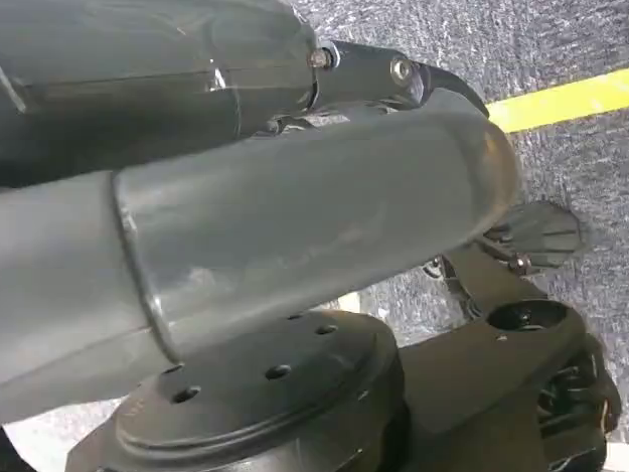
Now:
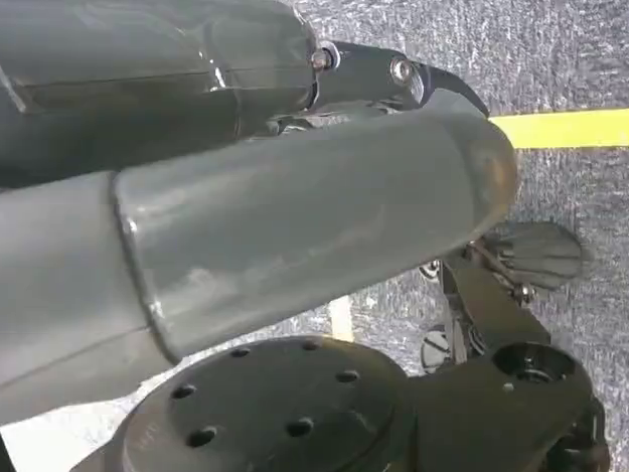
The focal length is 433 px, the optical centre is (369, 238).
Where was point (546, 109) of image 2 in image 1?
[518, 92]
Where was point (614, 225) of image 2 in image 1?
[605, 193]
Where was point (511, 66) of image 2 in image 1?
[477, 58]
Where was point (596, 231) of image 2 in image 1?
[589, 202]
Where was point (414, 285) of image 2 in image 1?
[422, 288]
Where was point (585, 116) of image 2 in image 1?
[555, 91]
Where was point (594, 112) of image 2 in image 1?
[563, 86]
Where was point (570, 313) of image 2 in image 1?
[579, 288]
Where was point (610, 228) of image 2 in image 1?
[602, 196]
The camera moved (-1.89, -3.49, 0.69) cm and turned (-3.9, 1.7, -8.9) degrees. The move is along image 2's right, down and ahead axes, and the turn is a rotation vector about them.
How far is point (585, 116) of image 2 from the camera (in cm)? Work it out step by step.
Same point in image 1: (555, 91)
Lens distortion: small
Without the rotation = (555, 91) rotated by (3.9, -1.7, 8.9) degrees = (567, 90)
Disparity in y = 90 - 116 = -26 px
Pixels from centre = 90 - 238 = -148 px
Depth = (focal length × move down - pixels from centre × move ahead) / disparity = (433 × (-3.49) - (-148) × 0.69) / (-26) = (-1511.17 - (-102.12)) / (-26) = -1409.05 / (-26) = 54.2 cm
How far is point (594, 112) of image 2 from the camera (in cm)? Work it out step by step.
Same point in image 1: (563, 86)
Lens distortion: small
Without the rotation = (563, 86) rotated by (3.9, -1.7, 8.9) degrees = (576, 86)
Disparity in y = 86 - 112 = -26 px
Pixels from centre = 86 - 238 = -152 px
Depth = (focal length × move down - pixels from centre × move ahead) / disparity = (433 × (-3.49) - (-152) × 0.69) / (-26) = (-1511.17 - (-104.88)) / (-26) = -1406.29 / (-26) = 54.1 cm
